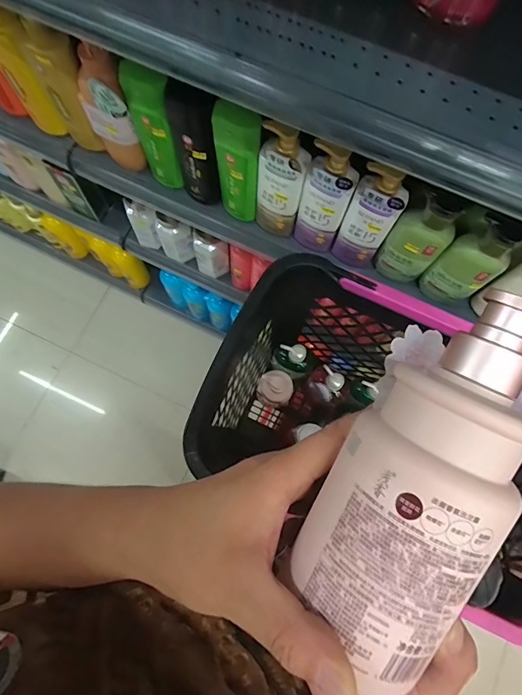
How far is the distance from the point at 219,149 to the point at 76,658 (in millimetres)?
594

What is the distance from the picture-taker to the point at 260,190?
62.1 cm

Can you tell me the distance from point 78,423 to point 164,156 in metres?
1.310

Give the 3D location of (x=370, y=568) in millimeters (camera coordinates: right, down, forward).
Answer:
(47, 94, 165)

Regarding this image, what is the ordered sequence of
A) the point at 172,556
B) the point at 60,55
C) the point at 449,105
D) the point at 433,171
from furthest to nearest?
the point at 60,55 → the point at 433,171 → the point at 449,105 → the point at 172,556

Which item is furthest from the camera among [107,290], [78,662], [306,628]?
[107,290]

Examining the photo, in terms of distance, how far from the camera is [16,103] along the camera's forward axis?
73.0cm

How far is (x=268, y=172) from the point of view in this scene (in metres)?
0.577

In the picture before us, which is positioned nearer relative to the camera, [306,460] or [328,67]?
[306,460]

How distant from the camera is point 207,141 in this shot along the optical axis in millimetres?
580

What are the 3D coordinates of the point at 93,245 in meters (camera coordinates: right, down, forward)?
(-0.530, -0.321, 1.226)

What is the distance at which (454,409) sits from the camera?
17.1 cm

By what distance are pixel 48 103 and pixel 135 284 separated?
2.316 ft

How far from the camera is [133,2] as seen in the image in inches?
16.89

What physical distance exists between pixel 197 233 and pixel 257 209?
0.975 ft

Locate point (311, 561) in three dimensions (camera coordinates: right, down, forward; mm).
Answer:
(24, 103, 185)

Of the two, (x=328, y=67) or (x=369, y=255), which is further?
(x=369, y=255)

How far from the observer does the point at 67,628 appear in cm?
24.0

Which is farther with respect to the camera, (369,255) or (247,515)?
(369,255)

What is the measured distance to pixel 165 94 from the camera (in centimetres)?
53.9

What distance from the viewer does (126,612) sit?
0.281 m

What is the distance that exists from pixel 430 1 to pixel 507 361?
43.2 cm

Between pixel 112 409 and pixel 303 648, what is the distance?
163.5cm
